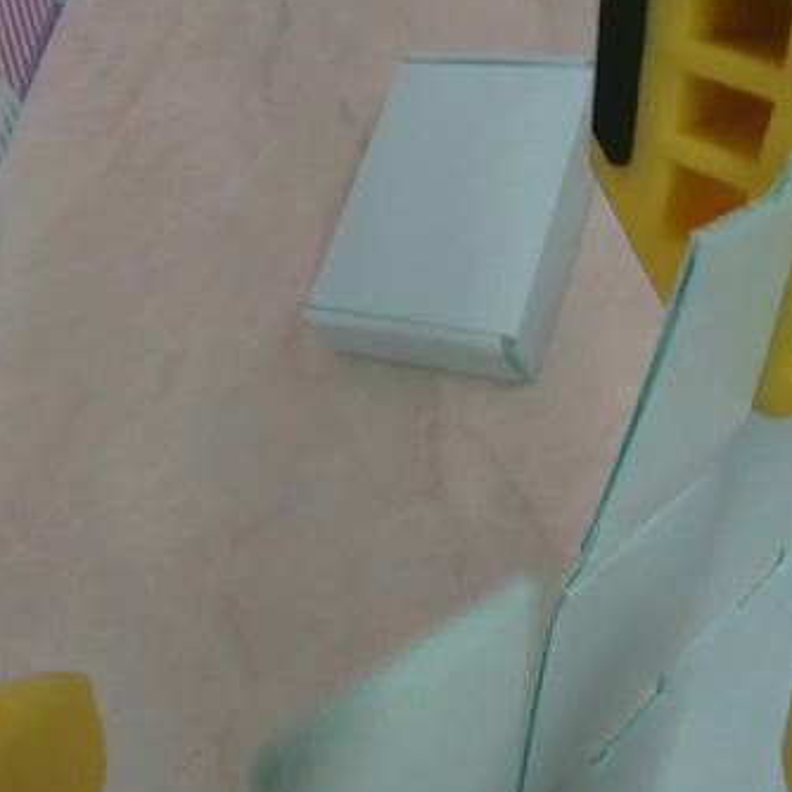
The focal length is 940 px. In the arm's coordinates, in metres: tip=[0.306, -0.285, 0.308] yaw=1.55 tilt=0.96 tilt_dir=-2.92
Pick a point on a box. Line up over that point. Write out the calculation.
Box: pixel (451, 259)
Where the gripper would land: (442, 722)
Error right in the picture ≈ -0.074 m
Error up in the picture ≈ 0.221 m
Picture right, in the arm's axes = (cos(yaw), sin(yaw)) = (cos(1.55), sin(1.55)) = (0.021, 1.000)
Picture up, in the arm's axes = (-sin(yaw), cos(yaw)) = (-1.000, 0.021)
Move = error right × picture right + error up × picture up = -0.074 × (0.021, 1.000) + 0.221 × (-1.000, 0.021) = (-0.223, -0.069) m
Goal = tip + move = (0.306, -0.285) + (-0.223, -0.069) = (0.083, -0.354) m
Distance to move = √((-0.223)² + (-0.069)²) = 0.233 m
Lined up before the move (within 0.02 m)? 0.233 ≥ 0.02, so no
